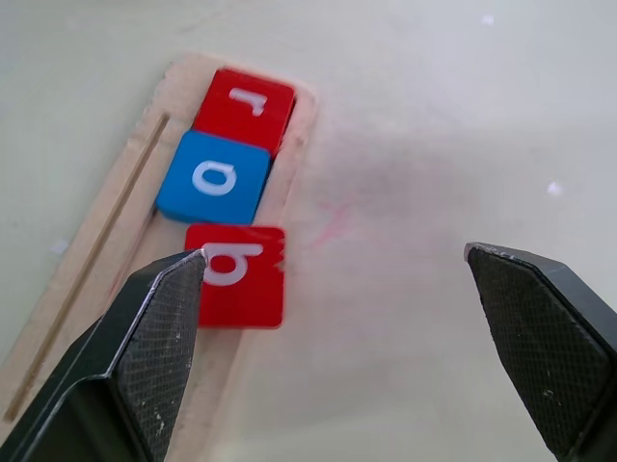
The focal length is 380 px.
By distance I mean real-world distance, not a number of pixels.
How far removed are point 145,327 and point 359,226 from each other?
9.0 cm

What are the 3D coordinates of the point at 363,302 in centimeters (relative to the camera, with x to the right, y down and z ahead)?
(2.0, 2.4, 12.8)

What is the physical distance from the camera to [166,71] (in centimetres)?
15.0

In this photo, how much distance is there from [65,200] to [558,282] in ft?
0.472

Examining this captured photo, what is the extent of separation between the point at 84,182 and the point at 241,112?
0.199ft

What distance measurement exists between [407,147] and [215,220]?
8.2 cm

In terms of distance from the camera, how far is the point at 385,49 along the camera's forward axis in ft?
0.548

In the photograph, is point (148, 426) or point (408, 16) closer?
point (148, 426)

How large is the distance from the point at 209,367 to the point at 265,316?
0.079ft

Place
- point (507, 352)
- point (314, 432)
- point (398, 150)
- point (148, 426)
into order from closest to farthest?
1. point (148, 426)
2. point (507, 352)
3. point (314, 432)
4. point (398, 150)

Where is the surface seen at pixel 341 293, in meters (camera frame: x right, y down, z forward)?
(0.013, 0.021, 0.129)

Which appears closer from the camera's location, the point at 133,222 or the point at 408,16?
the point at 133,222

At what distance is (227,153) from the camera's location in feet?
0.435

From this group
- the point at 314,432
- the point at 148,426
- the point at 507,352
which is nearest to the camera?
the point at 148,426

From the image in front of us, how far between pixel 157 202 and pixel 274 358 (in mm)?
63

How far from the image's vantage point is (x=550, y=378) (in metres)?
0.069

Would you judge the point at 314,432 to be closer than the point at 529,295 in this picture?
No

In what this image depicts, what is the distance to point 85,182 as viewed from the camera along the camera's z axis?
5.22 inches

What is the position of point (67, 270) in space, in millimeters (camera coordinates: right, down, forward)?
(-75, 13, 120)

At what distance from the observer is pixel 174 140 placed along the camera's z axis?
0.137 m

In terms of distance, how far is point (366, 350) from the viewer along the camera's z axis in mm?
122

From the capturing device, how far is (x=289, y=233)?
0.133 meters

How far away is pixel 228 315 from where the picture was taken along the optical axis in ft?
0.365
